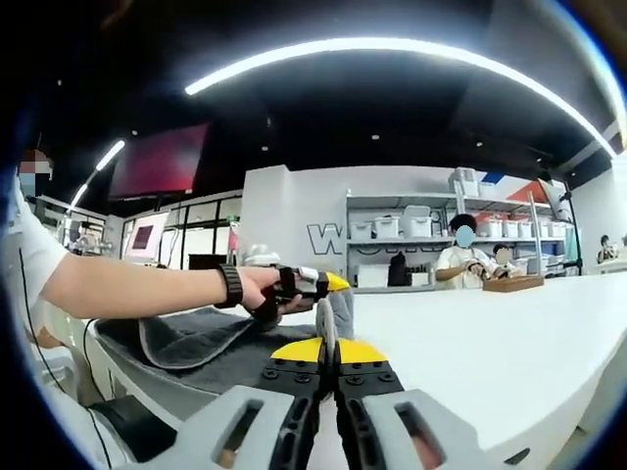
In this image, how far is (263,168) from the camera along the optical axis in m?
3.159

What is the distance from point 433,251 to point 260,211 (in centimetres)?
265.8

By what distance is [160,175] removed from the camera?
0.653 m

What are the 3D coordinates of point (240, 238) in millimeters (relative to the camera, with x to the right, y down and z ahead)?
(-1283, -99, 3001)

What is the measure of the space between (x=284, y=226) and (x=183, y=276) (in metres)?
2.783

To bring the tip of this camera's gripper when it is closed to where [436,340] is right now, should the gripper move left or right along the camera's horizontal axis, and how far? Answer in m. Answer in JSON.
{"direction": "right", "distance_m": 0.183}

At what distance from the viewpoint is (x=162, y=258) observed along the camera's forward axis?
3868 millimetres

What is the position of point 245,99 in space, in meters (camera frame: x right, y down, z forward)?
(-0.923, -1.706, 1.857)

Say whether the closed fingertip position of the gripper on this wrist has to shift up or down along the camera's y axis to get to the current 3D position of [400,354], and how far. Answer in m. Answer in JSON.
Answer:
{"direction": "down", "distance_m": 0.105}

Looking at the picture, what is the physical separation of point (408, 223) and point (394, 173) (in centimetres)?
111.0

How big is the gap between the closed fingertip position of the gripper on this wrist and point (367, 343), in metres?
0.238

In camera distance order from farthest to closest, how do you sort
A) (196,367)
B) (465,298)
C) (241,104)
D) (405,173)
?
(405,173) → (241,104) → (465,298) → (196,367)

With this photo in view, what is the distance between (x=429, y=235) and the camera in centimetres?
220.5

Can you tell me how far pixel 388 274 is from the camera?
2546 mm

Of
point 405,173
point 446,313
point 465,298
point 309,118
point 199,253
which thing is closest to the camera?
point 446,313

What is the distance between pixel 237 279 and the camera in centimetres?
25.4

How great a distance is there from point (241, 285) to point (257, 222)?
2921mm

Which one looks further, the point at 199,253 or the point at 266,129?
the point at 199,253

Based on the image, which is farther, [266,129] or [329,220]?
[329,220]

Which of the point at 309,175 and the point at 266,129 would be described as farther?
the point at 309,175

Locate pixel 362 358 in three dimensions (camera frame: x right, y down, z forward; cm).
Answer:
(1.8, 5.3, 8.5)

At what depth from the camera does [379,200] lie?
255.2cm

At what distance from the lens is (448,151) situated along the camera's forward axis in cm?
250.5

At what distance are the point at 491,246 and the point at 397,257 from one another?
1.507 m

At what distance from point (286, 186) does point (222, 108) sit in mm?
1561

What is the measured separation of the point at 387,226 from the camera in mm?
2295

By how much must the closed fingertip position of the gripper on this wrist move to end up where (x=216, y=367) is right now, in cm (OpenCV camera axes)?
(-14.0, 9.1, 6.3)
